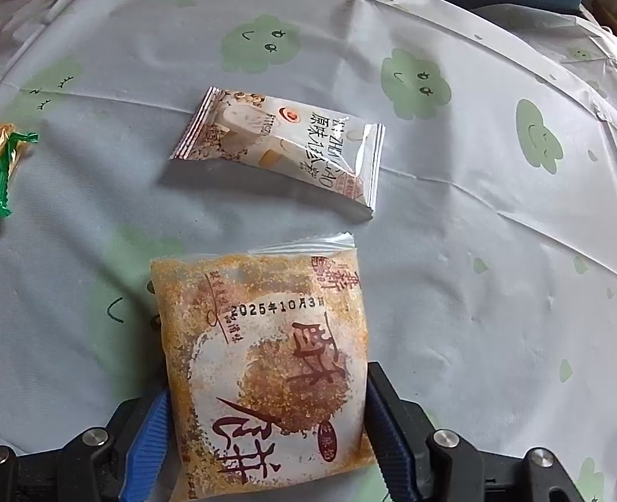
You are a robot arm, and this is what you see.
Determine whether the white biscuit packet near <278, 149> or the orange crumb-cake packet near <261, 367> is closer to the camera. The orange crumb-cake packet
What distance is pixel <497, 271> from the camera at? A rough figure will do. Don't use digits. Fifteen centimetres
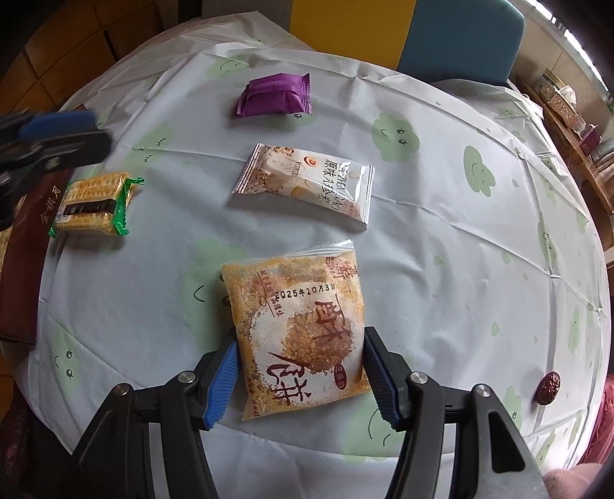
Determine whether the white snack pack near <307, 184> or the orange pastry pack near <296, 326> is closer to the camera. The orange pastry pack
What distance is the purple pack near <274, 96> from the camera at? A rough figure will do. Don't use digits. Fifteen centimetres
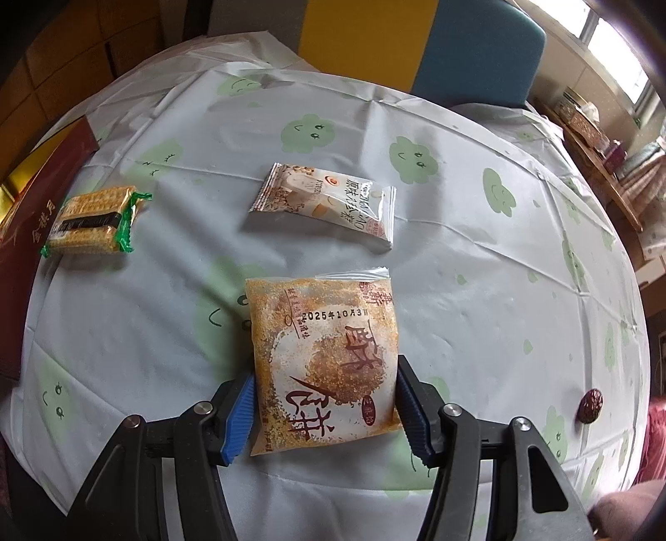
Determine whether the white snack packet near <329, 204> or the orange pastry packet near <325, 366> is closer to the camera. The orange pastry packet
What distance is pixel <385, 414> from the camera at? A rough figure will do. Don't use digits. Nine centimetres
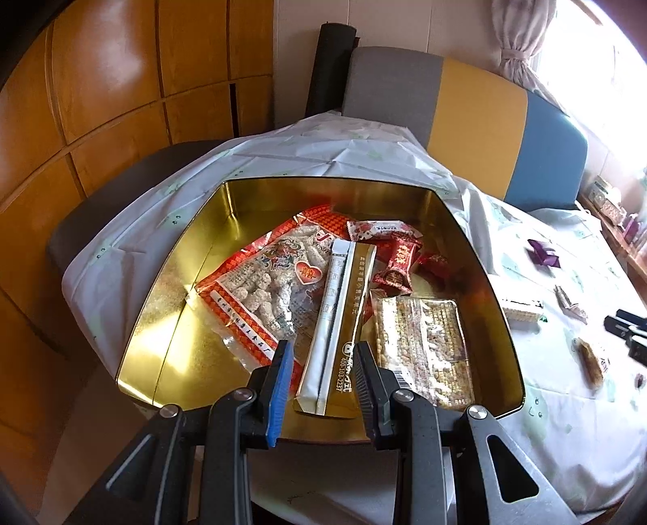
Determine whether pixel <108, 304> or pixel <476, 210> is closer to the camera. Pixel <108, 304>
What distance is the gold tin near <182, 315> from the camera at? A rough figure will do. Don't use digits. Twenty-one centimetres
